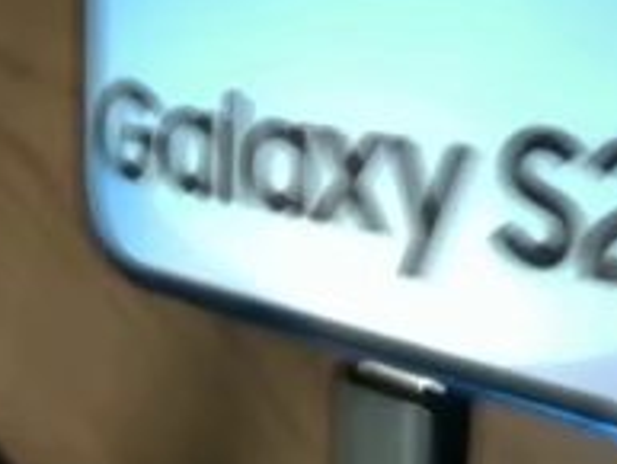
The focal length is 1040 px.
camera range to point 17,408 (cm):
54.1
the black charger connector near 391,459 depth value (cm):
8.1
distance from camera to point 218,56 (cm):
8.3
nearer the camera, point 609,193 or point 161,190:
point 609,193
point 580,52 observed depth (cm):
6.2
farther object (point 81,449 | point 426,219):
point 81,449
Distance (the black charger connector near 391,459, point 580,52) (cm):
3.6
